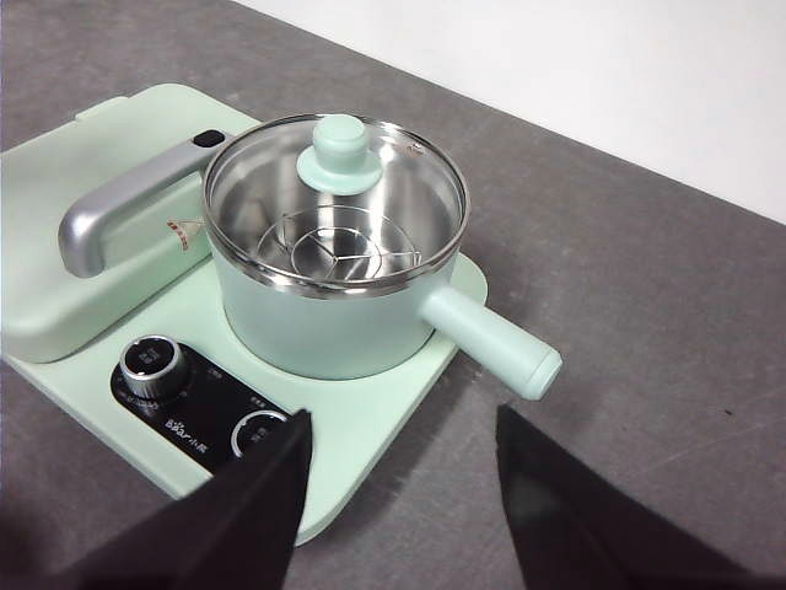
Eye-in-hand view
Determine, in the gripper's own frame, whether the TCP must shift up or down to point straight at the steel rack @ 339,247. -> Down
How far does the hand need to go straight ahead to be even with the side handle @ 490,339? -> 17.3 cm
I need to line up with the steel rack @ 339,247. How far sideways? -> 4.3 cm left
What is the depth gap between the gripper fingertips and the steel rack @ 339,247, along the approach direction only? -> 25.7 cm
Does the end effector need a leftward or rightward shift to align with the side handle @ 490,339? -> Right
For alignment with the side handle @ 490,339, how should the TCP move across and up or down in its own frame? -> 4.8 cm right, 6.3 cm down
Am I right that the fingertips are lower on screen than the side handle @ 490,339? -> Yes
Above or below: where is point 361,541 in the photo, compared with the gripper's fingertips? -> Below
